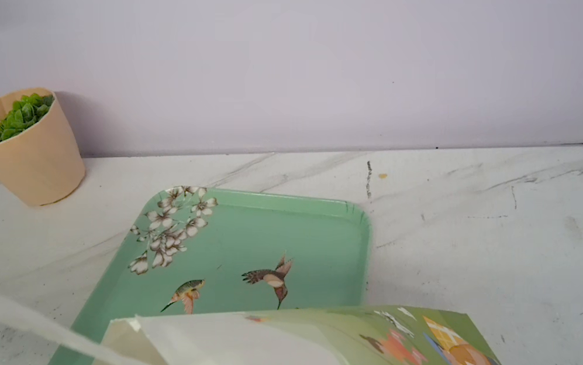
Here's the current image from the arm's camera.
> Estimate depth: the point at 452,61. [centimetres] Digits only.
53.2
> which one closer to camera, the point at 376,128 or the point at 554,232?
point at 554,232
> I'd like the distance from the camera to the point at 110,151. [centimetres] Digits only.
68.7
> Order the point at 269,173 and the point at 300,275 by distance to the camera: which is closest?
point at 300,275
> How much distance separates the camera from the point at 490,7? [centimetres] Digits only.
49.2
